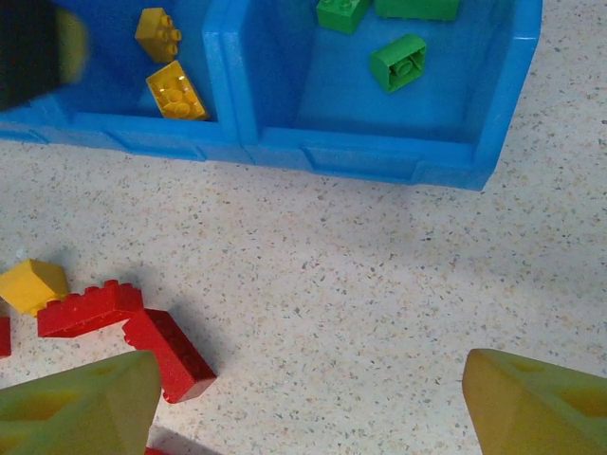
Prompt: If the robot finishes with the red block at (x=153, y=331) and moves on to the green brick at (x=338, y=14), is its sideways motion in the image to the right or left?
Response: Right.

Prompt: Suppose the image is rotated so its right edge becomes the top edge. Would the red block at (x=153, y=331) be below or above the red lego at (x=5, y=321)?
Response: Above.

Prompt: If you reflected this image in a mirror held along its side edge, would the reflection show the green brick at (x=338, y=14) to the left or right of the red lego at (x=5, y=321)?
Response: Left.

Prompt: Picture a shutter sliding up over the image from the bottom. Which gets covered first: the green brick at (x=338, y=14) or the red block at (x=153, y=331)?
Response: The red block.

